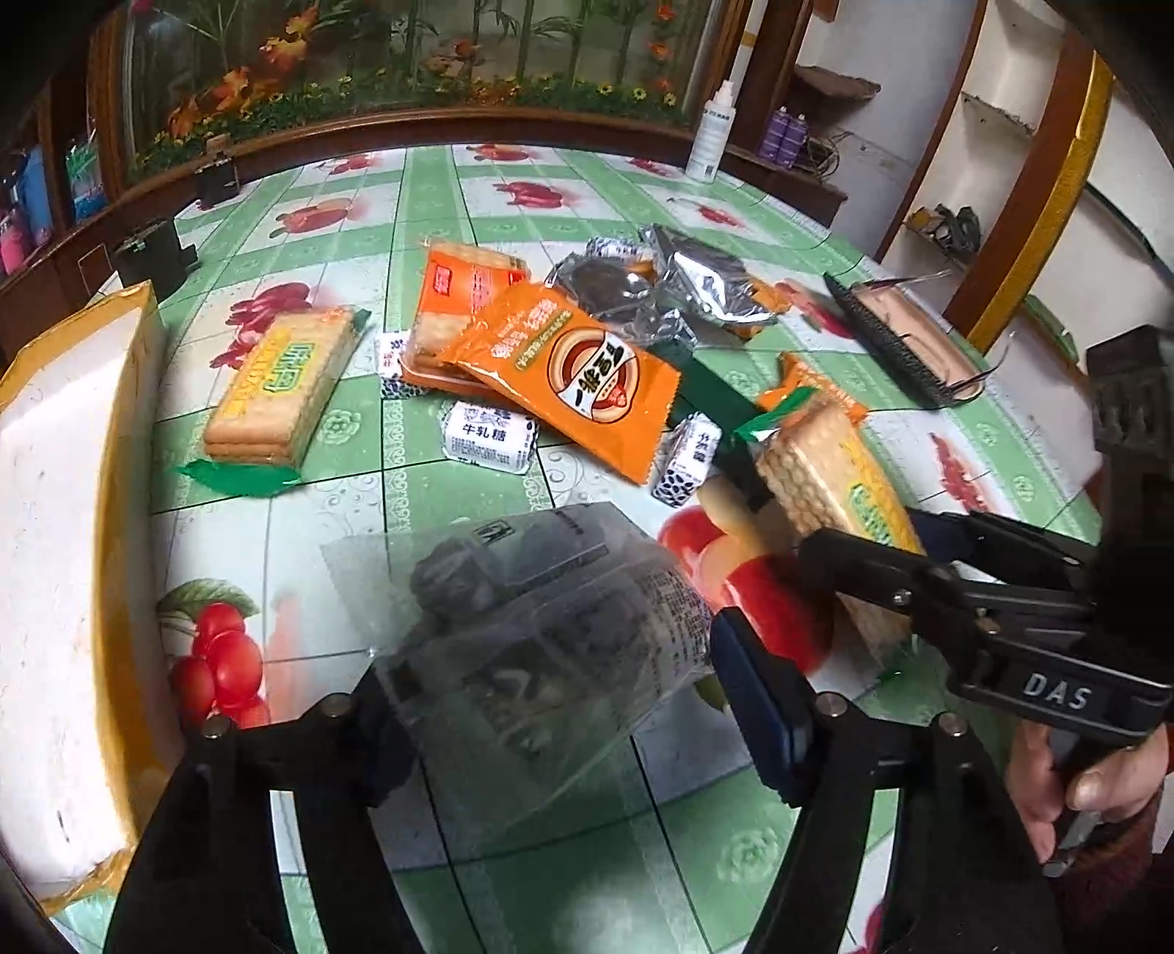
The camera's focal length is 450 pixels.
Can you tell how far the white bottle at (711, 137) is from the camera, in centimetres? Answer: 48.1 cm.
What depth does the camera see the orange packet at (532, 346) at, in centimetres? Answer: 16.4 cm.
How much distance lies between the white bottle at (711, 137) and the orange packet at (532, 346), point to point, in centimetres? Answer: 59.3 cm.
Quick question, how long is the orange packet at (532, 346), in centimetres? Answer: 9.0 cm.
